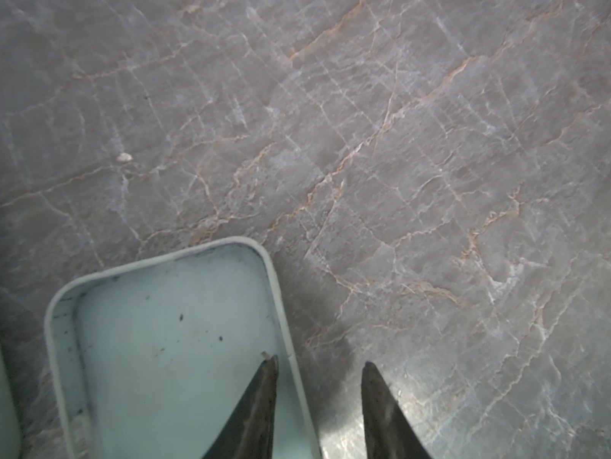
<question>What's the depth of the pale blue phone case seen at <166, 337> in this frame?</question>
<answer>9.8 centimeters or so.</answer>
<question>What's the depth of pixel <88, 179> in this frame?</question>
<answer>10.2 centimeters or so.</answer>
<question>What's the depth of the grey table seen at <460, 159> in this frame?</question>
<answer>12.0 centimeters or so.</answer>
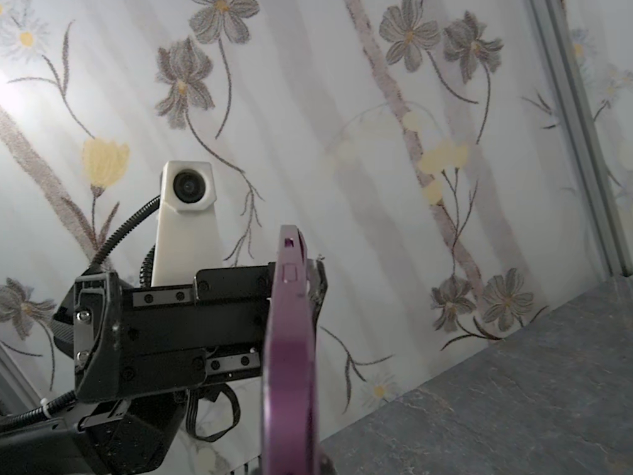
<question>What's the depth of pixel <615, 39> in this frame?</question>
<answer>64.2 centimeters or so.</answer>
<question>What's the depth of pixel <4, 158> in this frame?</question>
<answer>62.0 centimeters or so.</answer>
<question>What's the depth of pixel <372, 192> in this frame?</question>
<answer>73.8 centimeters or so.</answer>
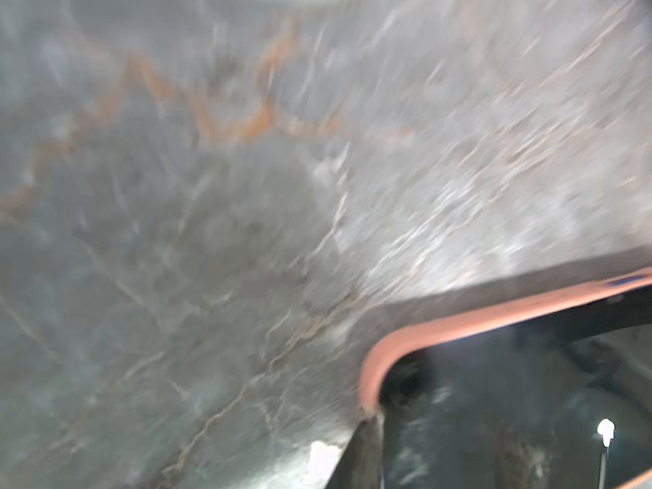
<question>What's the depth of pixel <624, 108> in this frame?</question>
<answer>12.3 centimeters or so.</answer>
<question>What's the depth of pixel <496, 129> in this frame?</question>
<answer>11.6 centimeters or so.</answer>
<question>What's the depth of pixel <585, 66> in this frame?</question>
<answer>11.8 centimeters or so.</answer>
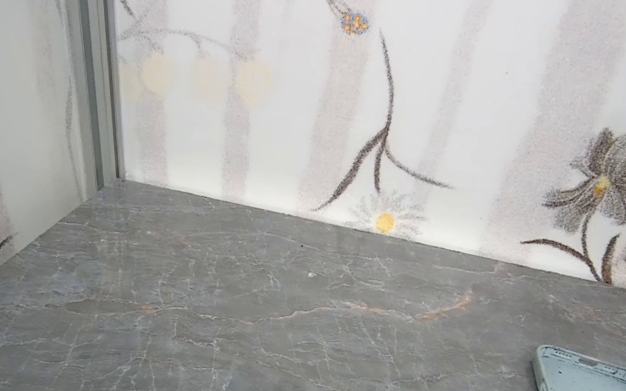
<question>What's the depth of pixel <514, 376> in this frame?</question>
<answer>31.7 centimeters or so.</answer>
<question>What's the depth of pixel <275, 153> in this frame?</question>
<answer>49.9 centimeters or so.</answer>
<question>What's the depth of pixel <132, 329> in this frame?</question>
<answer>29.0 centimeters or so.</answer>
